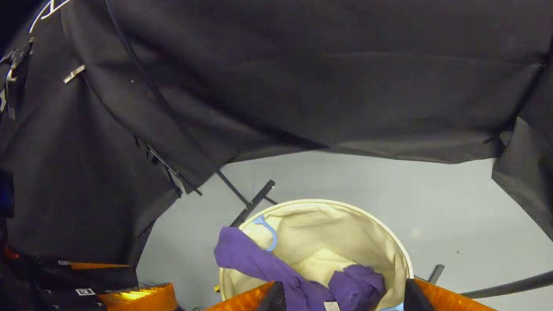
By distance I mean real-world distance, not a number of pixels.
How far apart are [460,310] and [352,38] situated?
0.740 meters

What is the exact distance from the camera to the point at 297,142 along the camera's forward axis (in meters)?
1.150

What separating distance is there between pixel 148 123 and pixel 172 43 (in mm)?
403

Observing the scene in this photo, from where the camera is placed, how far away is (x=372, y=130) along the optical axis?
941 millimetres

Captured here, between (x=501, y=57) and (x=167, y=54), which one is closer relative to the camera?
(x=501, y=57)

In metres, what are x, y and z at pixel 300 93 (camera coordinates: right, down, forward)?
(0.077, -0.245, 0.841)

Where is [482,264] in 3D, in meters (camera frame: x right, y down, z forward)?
(0.761, 0.470, 0.615)

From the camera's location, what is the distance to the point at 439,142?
92.0cm

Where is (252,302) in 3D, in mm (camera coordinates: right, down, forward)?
(-19, 94, 121)

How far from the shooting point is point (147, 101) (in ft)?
3.005

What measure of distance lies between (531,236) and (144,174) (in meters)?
1.864

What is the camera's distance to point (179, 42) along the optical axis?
0.713m

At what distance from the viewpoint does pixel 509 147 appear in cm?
74.7

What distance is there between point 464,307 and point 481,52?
84.3 cm

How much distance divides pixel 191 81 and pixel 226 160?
51.6 cm

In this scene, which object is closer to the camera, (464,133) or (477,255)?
(477,255)

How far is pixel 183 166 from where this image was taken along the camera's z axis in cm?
115.8

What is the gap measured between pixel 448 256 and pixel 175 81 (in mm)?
1286

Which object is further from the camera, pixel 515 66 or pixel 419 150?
pixel 419 150

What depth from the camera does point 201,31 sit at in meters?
0.671

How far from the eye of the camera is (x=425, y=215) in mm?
847
